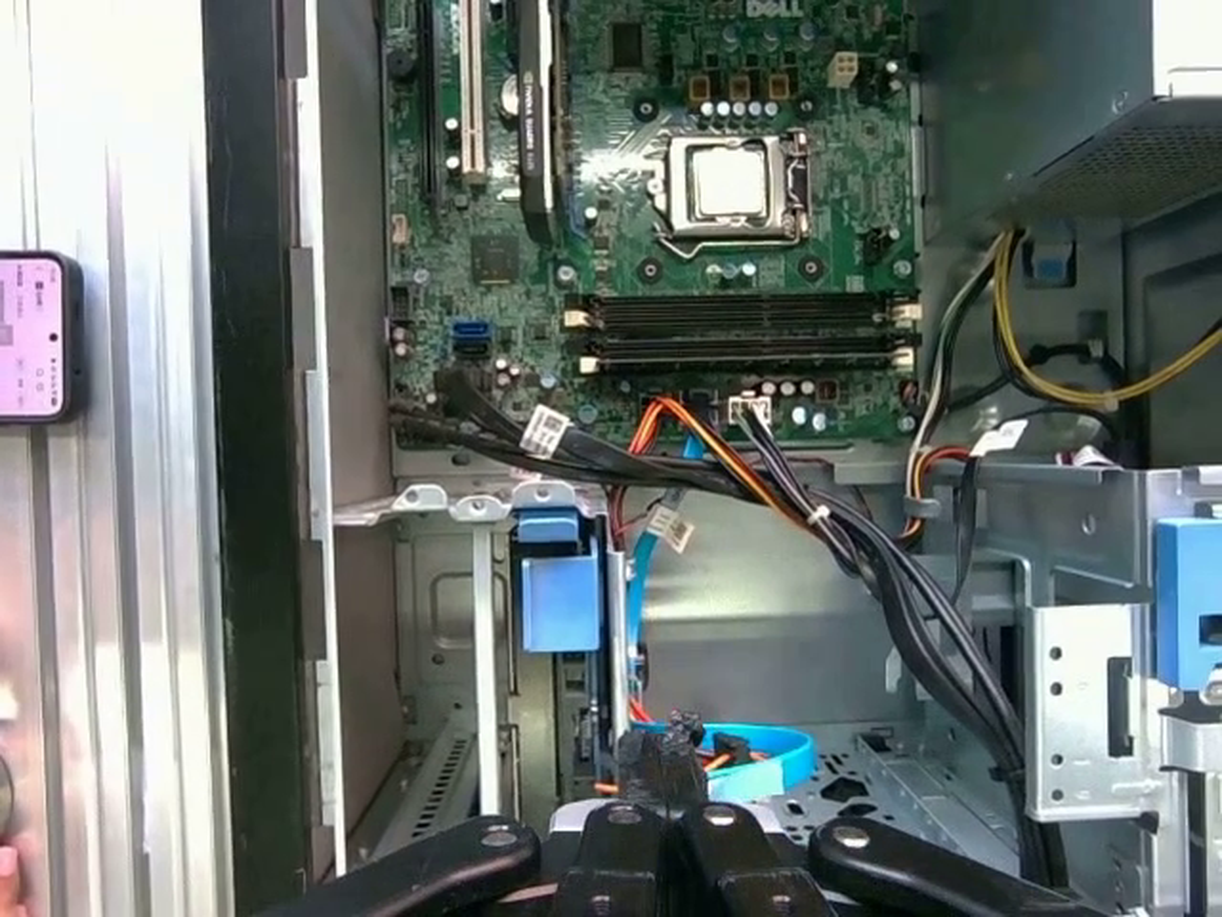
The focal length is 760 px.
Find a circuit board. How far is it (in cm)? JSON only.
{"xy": [715, 104], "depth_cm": 35.0}
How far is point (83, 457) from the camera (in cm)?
36.2
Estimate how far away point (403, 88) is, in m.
0.347
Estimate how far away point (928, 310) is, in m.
0.364
